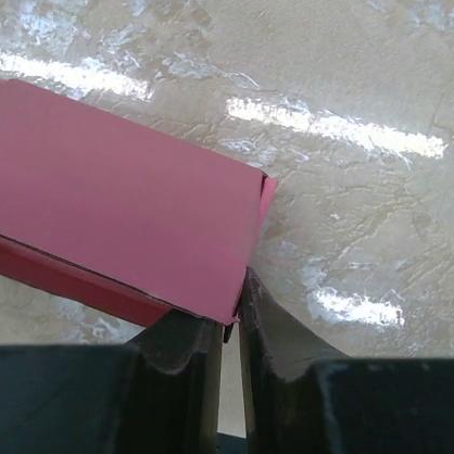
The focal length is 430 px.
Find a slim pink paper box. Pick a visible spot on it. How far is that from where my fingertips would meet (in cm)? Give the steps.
Where the fingertips would meet: at (229, 276), depth ≈ 14.9 cm
Slim pink paper box: at (96, 207), depth ≈ 11.5 cm
Forward = object depth - fingertip depth = 11.5 - 14.9 = -3.4 cm
Right of the fingertips ≈ -3.6 cm
Down from the fingertips ≈ -2.2 cm
Distance = √(forward² + right² + down²) = √((-3.4)² + (-3.6)² + (-2.2)²) = 5.4 cm
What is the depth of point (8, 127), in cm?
14.3
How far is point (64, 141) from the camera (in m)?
0.148
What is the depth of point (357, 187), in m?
0.209
